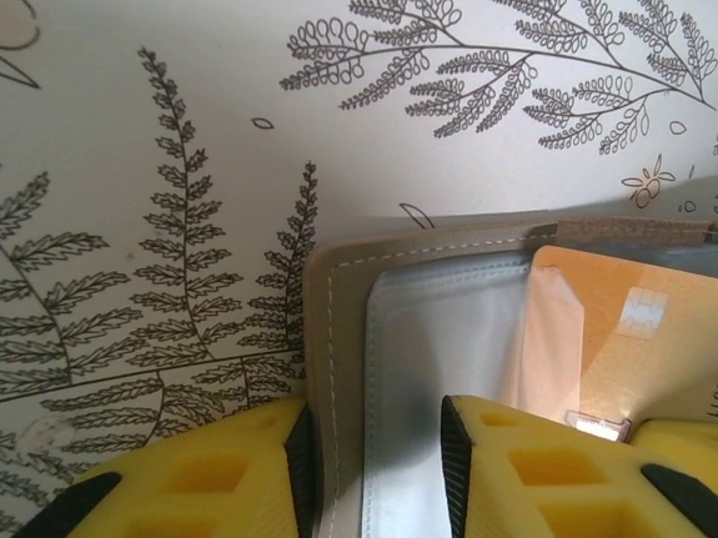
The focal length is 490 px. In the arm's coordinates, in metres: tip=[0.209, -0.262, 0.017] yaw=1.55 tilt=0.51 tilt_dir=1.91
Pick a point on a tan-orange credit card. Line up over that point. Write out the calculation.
Tan-orange credit card: at (673, 347)
Going straight down, the gripper lands at: (380, 417)
Gap right in the picture ≈ 0.061 m
Gap up in the picture ≈ 0.007 m
Picture right, in the arm's axes = (cos(yaw), sin(yaw)) = (cos(1.55), sin(1.55)) = (0.021, 1.000)
Picture up, in the arm's axes = (-sin(yaw), cos(yaw)) = (-1.000, 0.021)
Move = gap right * picture right + gap up * picture up = 0.061 * (0.021, 1.000) + 0.007 * (-1.000, 0.021) = (-0.006, 0.061) m
New position = tip + move = (0.209, -0.262) + (-0.006, 0.061) = (0.203, -0.201) m
Length of the move = sqrt((-0.006)^2 + 0.061^2) = 0.061 m
Lined up already (within 0.02 m)? 0.061 >= 0.02, so no
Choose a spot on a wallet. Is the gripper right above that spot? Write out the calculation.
Wallet: at (412, 313)
Going straight down, the gripper lands at: (380, 417)
Gap right in the picture ≈ 0.008 m
Gap up in the picture ≈ 0.019 m
Picture right, in the arm's axes = (cos(yaw), sin(yaw)) = (cos(1.55), sin(1.55)) = (0.021, 1.000)
Picture up, in the arm's axes = (-sin(yaw), cos(yaw)) = (-1.000, 0.021)
Move = gap right * picture right + gap up * picture up = 0.008 * (0.021, 1.000) + 0.019 * (-1.000, 0.021) = (-0.019, 0.008) m
New position = tip + move = (0.209, -0.262) + (-0.019, 0.008) = (0.190, -0.254) m
Length of the move = sqrt((-0.019)^2 + 0.008^2) = 0.021 m
Lined up (within 0.02 m)? 0.021 >= 0.02, so no
